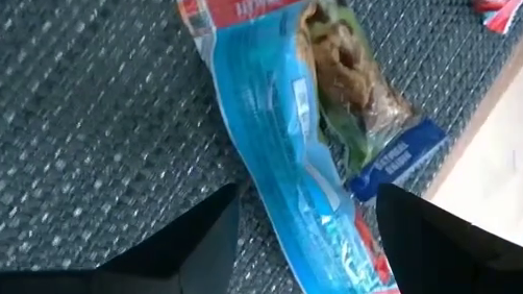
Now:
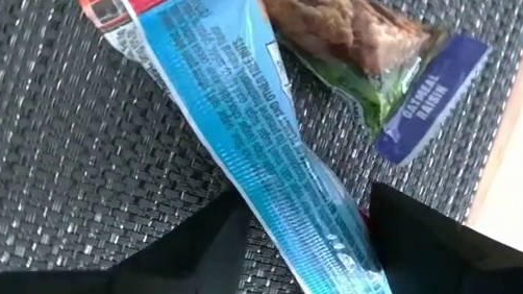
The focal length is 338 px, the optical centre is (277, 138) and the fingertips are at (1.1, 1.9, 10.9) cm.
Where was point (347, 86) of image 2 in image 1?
[346, 133]
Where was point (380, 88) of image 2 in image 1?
[369, 142]
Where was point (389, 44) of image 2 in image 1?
[387, 113]
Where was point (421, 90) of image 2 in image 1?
[393, 151]
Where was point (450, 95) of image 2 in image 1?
[412, 161]
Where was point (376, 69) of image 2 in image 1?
[373, 129]
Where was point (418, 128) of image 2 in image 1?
[384, 179]
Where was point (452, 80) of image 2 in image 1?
[416, 151]
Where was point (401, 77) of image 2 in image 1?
[385, 139]
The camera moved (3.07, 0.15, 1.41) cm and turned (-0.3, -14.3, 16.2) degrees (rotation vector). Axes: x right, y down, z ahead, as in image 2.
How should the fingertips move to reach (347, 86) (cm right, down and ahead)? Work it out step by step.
In image 1: (346, 133)
Lens distortion: small
Without the rotation = (346, 133) rotated by (0.3, 14.3, -16.2) degrees = (435, 97)
Shift in x = 435 − 347 = 88 px
Pixels from centre = 435 − 277 = 158 px
Depth = (focal length × move right − pixels from centre × move ahead) / shift = (338 × 3.07 − 158 × 1.41) / 88 = (1037.66 − 222.78) / 88 = 814.88 / 88 = 9.3 cm
Right of the camera = (x − centre x) × depth / focal length = (347 − 277) × 9.3 / 338 = 1.9 cm
Down from the camera = (y − centre y) × depth / focal length = (86 − 138) × 9.3 / 338 = -1.4 cm
Offset = (right, down, depth) − fingertips = (1.9, -1.4, 9.3) − (1.1, 1.9, 10.9) = (0.8, -3.3, -1.6) cm
Between the fingers? no
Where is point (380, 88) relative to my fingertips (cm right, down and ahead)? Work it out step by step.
In image 1: (369, 142)
Lens distortion: small
Without the rotation = (369, 142) rotated by (0.3, 14.3, -16.2) degrees = (464, 99)
Shift in x = 464 − 380 = 84 px
Pixels from centre = 464 − 277 = 187 px
Depth = (focal length × move right − pixels from centre × move ahead) / shift = (338 × 3.07 − 187 × 1.41) / 84 = (1037.66 − 263.67) / 84 = 773.99 / 84 = 9.2 cm
Right of the camera = (x − centre x) × depth / focal length = (380 − 277) × 9.2 / 338 = 2.8 cm
Down from the camera = (y − centre y) × depth / focal length = (88 − 138) × 9.2 / 338 = -1.4 cm
Offset = (right, down, depth) − fingertips = (2.8, -1.4, 9.2) − (1.1, 1.9, 10.9) = (1.7, -3.3, -1.7) cm
Between the fingers? no
